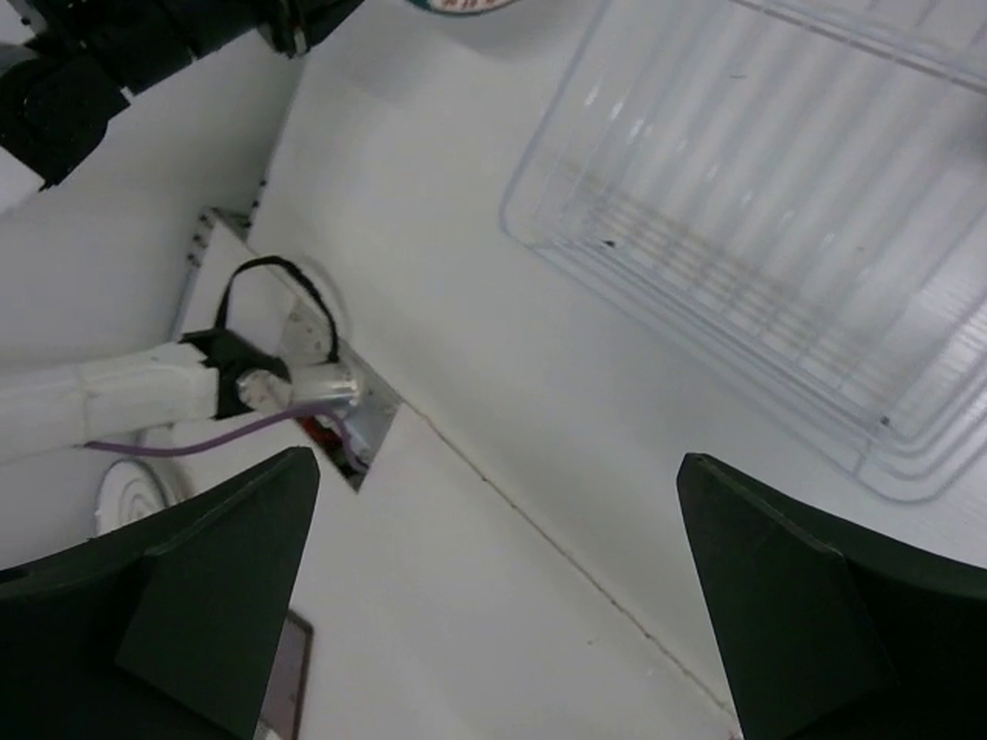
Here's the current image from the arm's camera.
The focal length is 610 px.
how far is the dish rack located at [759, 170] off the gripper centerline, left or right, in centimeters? 18.6 cm right
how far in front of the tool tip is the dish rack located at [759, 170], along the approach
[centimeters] 30.7 cm
